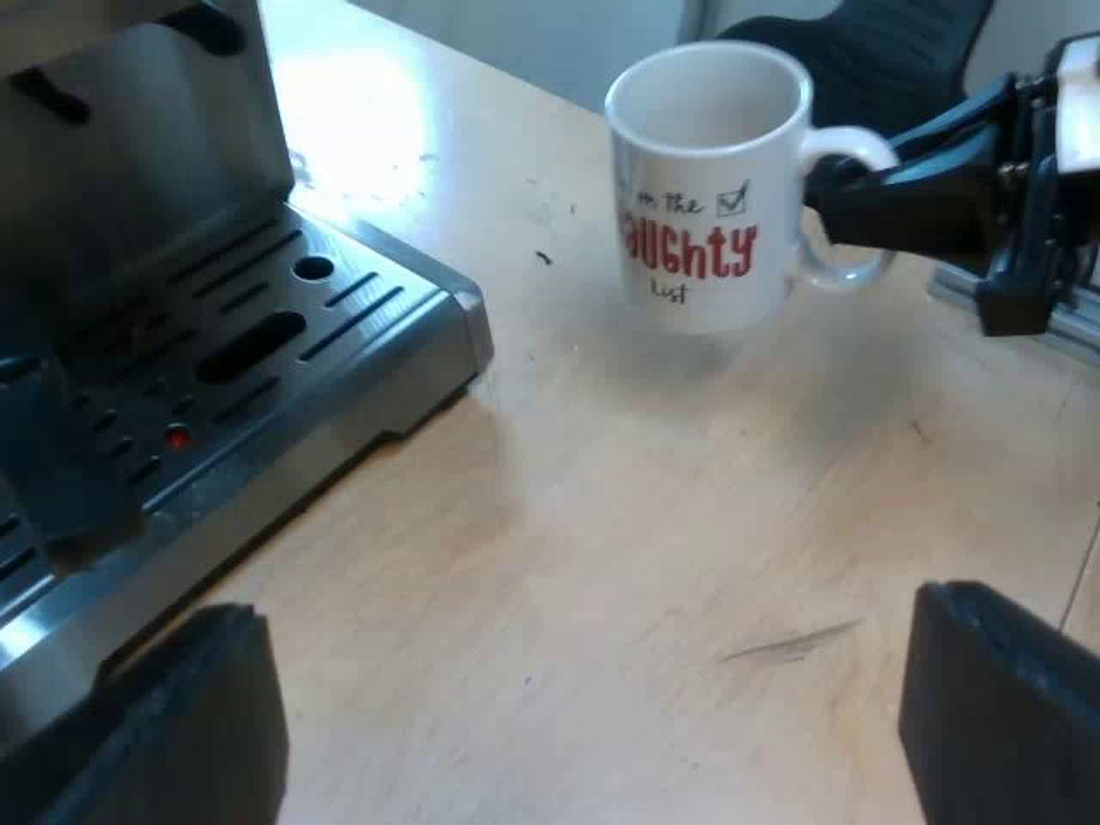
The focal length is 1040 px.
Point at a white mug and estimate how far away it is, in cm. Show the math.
Position in the image: (705, 191)
Endpoints: (740, 42), (766, 315)
Apparent size = √((766 − 740)² + (315 − 42)²) = 274 px
Real size ≈ 11.6 cm
Depth = focal length × real size / apparent size = 1040 × 11.6 / 274 = 44.0 cm
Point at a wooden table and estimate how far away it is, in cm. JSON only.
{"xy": [653, 552], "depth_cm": 46.5}
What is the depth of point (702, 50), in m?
0.45
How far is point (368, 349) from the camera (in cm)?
45.1
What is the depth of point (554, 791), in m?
0.38
